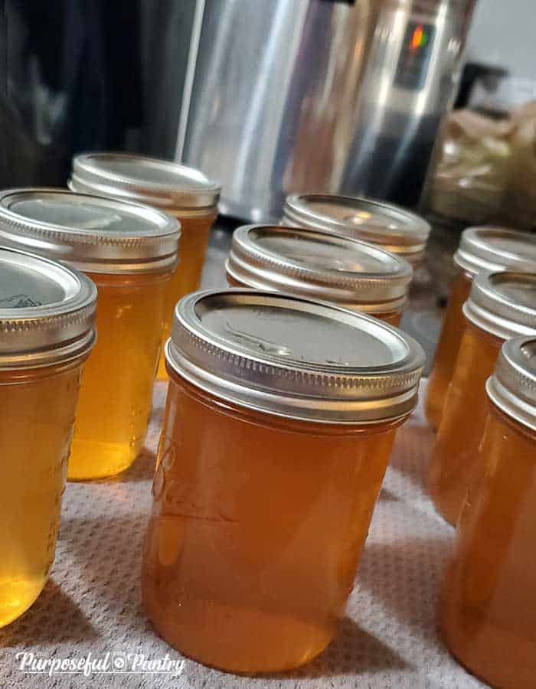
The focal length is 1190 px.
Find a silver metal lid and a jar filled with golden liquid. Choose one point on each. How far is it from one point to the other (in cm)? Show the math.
Silver metal lid: pixel (294, 357), depth ≈ 34.5 cm
Jar filled with golden liquid: pixel (267, 471), depth ≈ 33.7 cm
Gap across the image ≈ 3.3 cm
Depth gap = 34.5 − 33.7 = 0.8 cm
Total distance = √(gap across the image² + depth gap²) = √(3.3² + 0.8²) = 3.4 cm
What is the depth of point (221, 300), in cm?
38.3
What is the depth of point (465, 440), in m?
0.455
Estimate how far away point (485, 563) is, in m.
0.368
